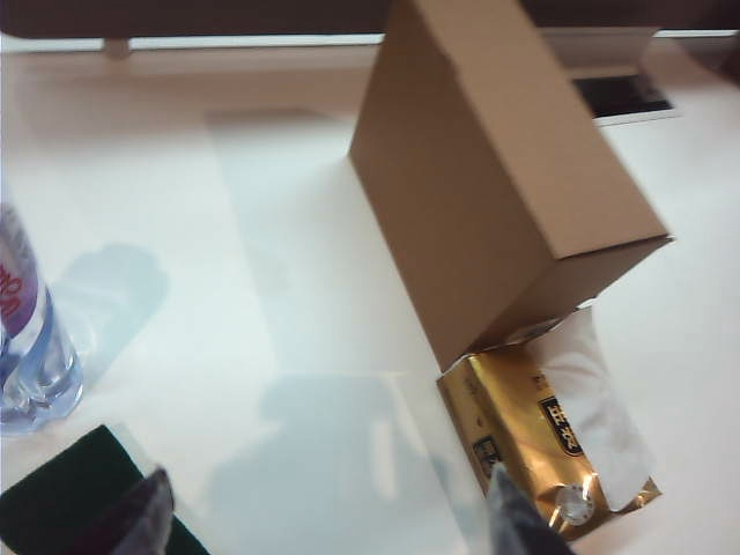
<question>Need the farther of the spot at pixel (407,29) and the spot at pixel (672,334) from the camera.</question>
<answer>The spot at pixel (672,334).</answer>
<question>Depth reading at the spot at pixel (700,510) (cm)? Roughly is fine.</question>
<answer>Roughly 43 cm.</answer>
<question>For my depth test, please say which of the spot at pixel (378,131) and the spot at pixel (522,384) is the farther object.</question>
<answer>The spot at pixel (378,131).</answer>
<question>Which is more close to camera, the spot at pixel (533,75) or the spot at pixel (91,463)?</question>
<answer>The spot at pixel (91,463).</answer>
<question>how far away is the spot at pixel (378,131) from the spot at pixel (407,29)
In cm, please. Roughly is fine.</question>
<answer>Roughly 9 cm.</answer>
